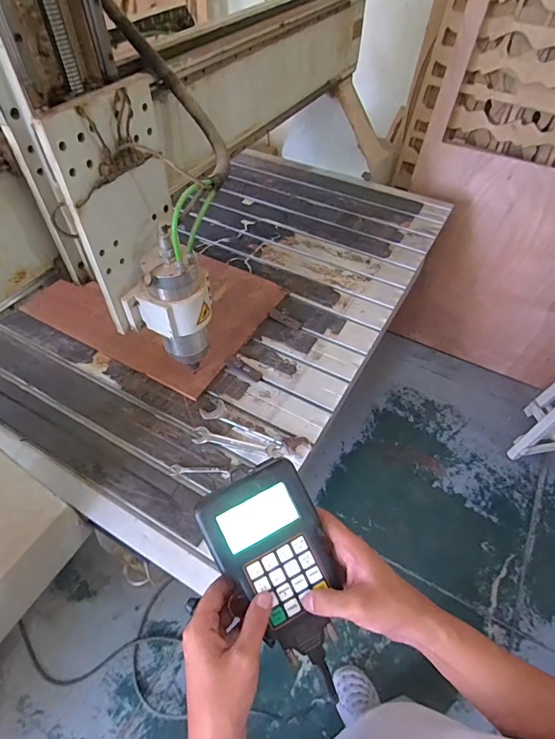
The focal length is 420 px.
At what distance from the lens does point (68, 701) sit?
1197 mm

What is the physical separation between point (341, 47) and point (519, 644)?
198.3cm

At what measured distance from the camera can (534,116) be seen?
1.60m

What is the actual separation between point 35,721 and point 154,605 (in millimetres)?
400

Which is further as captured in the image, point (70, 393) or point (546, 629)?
point (546, 629)

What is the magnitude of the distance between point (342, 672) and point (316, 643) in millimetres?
1011

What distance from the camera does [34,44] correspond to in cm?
54.6

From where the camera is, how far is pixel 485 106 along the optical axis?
5.470ft

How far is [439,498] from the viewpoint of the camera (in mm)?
1605

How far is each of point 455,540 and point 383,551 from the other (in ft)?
0.88

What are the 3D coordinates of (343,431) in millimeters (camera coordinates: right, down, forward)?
(275, 259, 1752)

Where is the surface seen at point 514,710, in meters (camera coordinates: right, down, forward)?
(0.201, 0.290, 0.354)

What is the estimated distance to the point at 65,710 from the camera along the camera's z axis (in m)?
1.19

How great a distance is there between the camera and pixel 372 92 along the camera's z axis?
2216mm

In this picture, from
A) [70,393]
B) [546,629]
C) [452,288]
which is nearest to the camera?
[70,393]

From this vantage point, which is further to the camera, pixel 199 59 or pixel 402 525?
pixel 402 525

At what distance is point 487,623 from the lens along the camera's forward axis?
1.32m

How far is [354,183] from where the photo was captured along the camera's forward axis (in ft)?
5.34

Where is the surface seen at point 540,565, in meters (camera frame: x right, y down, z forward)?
(0.915, 0.682, 1.451)

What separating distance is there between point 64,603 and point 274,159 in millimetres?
1809

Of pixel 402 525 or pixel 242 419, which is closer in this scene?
pixel 242 419

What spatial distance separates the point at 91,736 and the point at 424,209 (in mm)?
1937

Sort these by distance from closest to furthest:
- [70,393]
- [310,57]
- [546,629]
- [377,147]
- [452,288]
[70,393], [310,57], [546,629], [377,147], [452,288]
